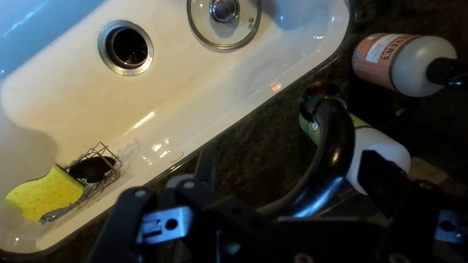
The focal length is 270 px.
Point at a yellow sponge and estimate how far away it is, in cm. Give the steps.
Position in the image: (44, 194)
Edge pixels: (19, 209), (73, 178)
Size in the image = √((73 − 19)² + (209 − 178)²) = 62 px
True size ≈ 11.6 cm
Distance = focal length × true size / size in the image = 270 × 11.6 / 62 = 50.5 cm
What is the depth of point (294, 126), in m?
0.444
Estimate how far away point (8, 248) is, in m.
0.493
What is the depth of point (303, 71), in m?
0.436
